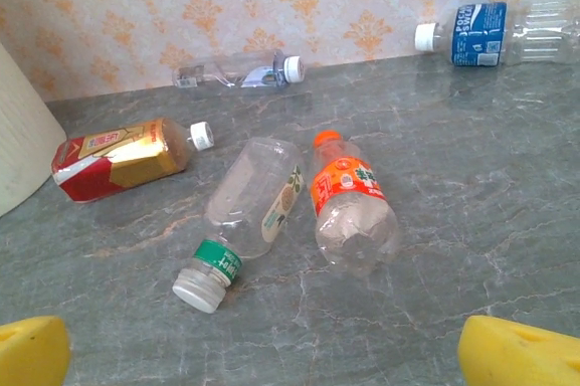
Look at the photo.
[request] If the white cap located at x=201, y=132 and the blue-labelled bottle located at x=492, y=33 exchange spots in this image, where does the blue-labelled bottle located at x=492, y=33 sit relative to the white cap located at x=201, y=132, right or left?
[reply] Left.
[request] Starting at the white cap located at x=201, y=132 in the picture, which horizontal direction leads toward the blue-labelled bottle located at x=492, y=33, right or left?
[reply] Right.
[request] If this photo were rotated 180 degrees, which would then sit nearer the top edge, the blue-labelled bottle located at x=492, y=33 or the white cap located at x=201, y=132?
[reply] The white cap.
